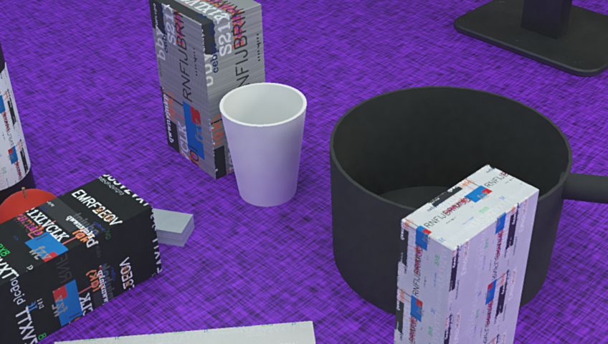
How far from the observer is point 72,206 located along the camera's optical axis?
2.343ft

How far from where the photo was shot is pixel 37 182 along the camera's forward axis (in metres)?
0.872

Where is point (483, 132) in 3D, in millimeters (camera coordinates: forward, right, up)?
(797, 170, 37)

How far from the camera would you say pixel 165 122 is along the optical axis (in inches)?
35.74

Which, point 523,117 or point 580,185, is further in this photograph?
point 523,117

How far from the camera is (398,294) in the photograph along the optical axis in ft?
1.758

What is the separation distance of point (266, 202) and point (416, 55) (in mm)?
369

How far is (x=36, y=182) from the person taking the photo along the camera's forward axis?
87.2 cm

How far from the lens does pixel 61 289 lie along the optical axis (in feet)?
2.227

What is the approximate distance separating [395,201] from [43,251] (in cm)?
33.8

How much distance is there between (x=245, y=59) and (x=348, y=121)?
0.447 feet

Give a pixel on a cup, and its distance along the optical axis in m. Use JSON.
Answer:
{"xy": [264, 145], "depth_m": 0.778}

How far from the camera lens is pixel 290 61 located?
1084mm

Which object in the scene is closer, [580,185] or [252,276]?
[580,185]

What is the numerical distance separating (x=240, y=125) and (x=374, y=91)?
29.1 centimetres

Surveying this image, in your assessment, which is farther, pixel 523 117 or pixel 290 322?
pixel 523 117

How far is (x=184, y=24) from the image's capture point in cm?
79.3

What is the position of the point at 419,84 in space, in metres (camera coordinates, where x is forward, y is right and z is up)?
(1.029, 0.141, 0.107)
